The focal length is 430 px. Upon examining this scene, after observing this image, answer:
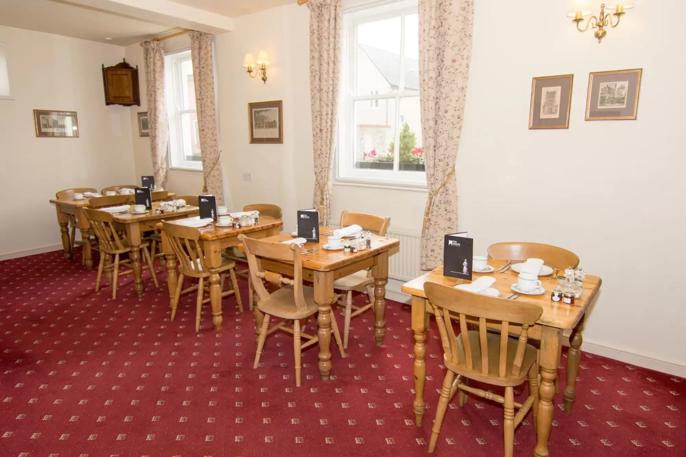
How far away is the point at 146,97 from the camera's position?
6445 mm

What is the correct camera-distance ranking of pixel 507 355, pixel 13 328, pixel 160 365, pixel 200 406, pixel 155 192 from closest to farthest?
pixel 507 355 → pixel 200 406 → pixel 160 365 → pixel 13 328 → pixel 155 192

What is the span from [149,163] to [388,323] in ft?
16.3

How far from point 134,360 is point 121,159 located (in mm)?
4734

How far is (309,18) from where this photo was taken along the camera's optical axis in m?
4.43

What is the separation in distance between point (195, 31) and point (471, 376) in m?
5.27

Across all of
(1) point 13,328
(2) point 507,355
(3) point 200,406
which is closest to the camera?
(2) point 507,355

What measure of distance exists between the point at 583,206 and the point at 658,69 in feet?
3.21

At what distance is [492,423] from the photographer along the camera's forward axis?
2443 millimetres

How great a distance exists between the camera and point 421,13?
3.57m

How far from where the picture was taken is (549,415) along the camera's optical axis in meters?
1.97

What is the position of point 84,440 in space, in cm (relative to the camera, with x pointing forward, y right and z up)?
(232, -140, -115)

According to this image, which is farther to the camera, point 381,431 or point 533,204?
point 533,204

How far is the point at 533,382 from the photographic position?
7.55 ft

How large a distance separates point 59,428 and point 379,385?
74.4 inches

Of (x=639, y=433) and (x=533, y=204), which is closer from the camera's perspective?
(x=639, y=433)

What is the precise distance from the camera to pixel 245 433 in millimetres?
2363

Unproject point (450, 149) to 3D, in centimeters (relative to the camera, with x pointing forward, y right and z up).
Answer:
(359, 90, 66)

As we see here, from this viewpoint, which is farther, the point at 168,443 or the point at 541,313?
the point at 168,443

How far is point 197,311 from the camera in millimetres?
3555

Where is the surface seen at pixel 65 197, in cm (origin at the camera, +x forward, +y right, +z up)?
(564, -365, 40)

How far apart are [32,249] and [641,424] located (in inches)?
281

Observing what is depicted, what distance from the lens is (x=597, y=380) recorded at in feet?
9.41
